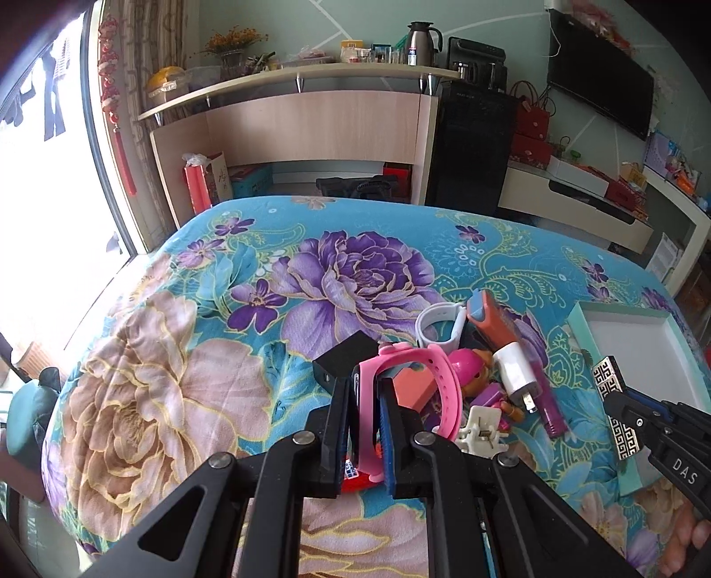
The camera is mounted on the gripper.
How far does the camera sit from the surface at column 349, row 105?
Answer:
Around 106.4cm
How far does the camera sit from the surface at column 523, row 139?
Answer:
Around 104.6cm
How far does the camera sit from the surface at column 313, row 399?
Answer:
Around 20.8cm
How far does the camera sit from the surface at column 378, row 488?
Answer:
Around 16.1cm
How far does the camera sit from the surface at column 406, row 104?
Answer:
Around 102.8cm
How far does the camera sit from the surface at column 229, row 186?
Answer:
Around 120.2cm
